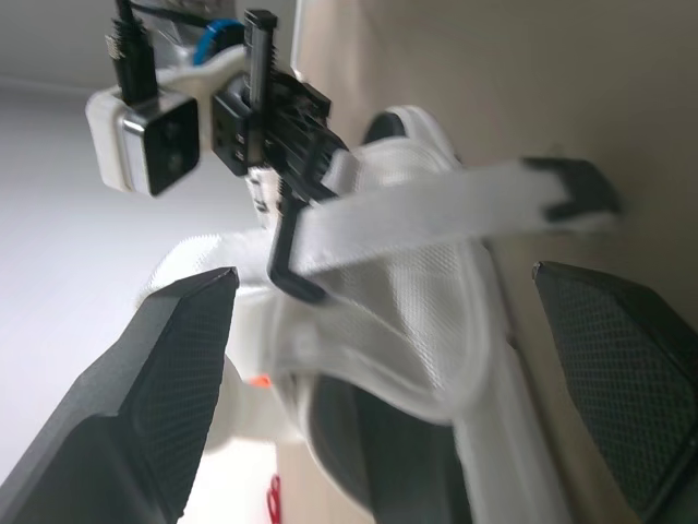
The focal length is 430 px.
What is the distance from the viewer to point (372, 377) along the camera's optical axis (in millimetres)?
132

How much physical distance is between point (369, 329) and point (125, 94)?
5.70 inches

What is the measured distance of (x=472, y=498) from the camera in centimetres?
11.4

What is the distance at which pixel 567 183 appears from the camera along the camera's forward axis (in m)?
0.10

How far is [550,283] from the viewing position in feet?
0.31

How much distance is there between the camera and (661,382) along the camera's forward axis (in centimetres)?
6.2

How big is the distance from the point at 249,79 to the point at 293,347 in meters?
0.14

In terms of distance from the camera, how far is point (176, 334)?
0.225 ft

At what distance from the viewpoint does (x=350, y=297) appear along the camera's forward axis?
0.14m

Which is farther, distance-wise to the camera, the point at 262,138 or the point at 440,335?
the point at 262,138

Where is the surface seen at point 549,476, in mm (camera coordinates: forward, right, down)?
(107, 50, 54)

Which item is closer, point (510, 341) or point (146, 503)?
point (146, 503)

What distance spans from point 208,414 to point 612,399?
0.07 meters

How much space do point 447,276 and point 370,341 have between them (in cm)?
3.2

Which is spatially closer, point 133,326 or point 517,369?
point 133,326

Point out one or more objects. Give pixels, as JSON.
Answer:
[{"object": "black-tipped strap", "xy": [459, 209]}]

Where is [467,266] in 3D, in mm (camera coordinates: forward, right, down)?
(131, 35, 2)

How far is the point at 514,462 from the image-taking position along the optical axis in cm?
11.1
